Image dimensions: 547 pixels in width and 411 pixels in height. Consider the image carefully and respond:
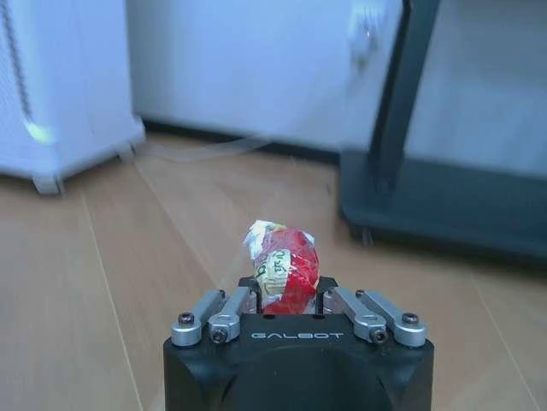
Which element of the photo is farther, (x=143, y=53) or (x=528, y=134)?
(x=143, y=53)

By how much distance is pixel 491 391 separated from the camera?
401 millimetres

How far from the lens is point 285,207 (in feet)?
2.463

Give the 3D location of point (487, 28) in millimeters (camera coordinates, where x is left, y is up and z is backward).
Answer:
(-526, 434, -798)

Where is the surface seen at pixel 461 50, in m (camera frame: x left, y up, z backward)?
(-0.482, 0.395, -0.829)

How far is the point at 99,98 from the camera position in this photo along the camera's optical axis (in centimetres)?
70.9

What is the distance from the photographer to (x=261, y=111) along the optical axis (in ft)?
3.320

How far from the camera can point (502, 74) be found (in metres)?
0.830

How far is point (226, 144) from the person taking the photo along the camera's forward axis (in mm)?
1060

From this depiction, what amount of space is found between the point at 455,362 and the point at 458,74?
2.401ft

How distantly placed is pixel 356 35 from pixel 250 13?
29.4 centimetres

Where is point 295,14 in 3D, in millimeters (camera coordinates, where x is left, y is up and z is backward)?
(-68, 516, -881)

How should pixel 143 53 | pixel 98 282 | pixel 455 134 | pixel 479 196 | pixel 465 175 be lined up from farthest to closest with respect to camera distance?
pixel 143 53 → pixel 455 134 → pixel 465 175 → pixel 479 196 → pixel 98 282

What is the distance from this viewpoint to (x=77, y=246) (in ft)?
1.792

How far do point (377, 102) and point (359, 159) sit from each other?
212mm

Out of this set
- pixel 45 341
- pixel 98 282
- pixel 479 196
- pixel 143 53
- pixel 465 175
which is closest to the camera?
pixel 45 341

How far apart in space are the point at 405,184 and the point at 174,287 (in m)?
0.514

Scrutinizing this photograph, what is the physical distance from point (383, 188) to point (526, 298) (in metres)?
0.303

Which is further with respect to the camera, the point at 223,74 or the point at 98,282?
the point at 223,74

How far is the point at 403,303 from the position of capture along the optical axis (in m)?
0.510

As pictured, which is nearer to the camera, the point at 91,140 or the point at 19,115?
the point at 19,115

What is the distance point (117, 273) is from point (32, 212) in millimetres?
265

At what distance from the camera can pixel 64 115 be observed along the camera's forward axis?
2.044 feet
